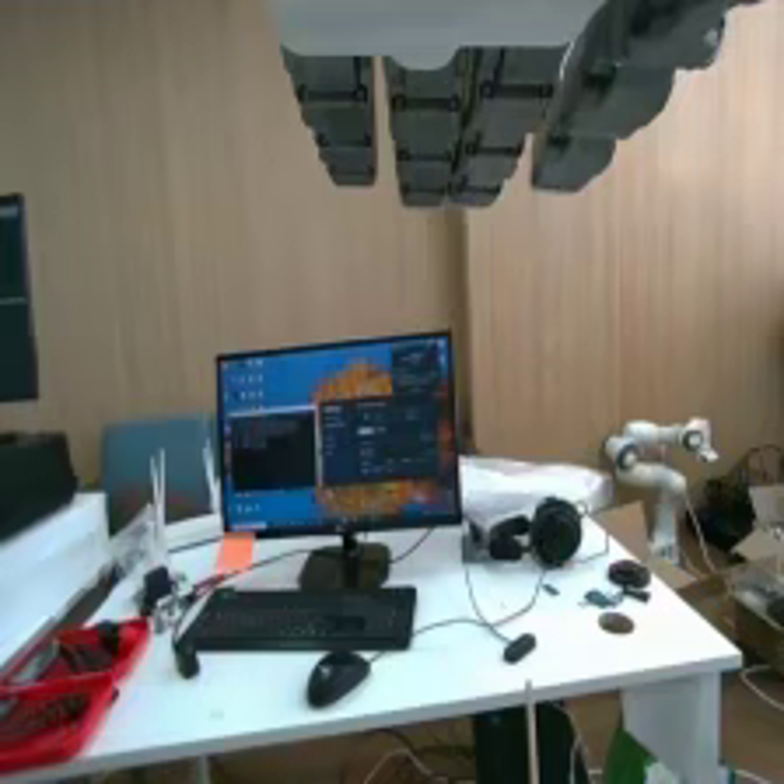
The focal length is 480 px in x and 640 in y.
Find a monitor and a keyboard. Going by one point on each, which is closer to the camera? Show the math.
Monitor: pixel (348, 439), depth: about 108.0 cm
Keyboard: pixel (383, 617), depth: about 90.5 cm
Comparison: 90.5 < 108.0
Closer: keyboard
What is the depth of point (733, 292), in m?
2.741
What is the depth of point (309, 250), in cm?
263.3
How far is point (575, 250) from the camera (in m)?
2.620
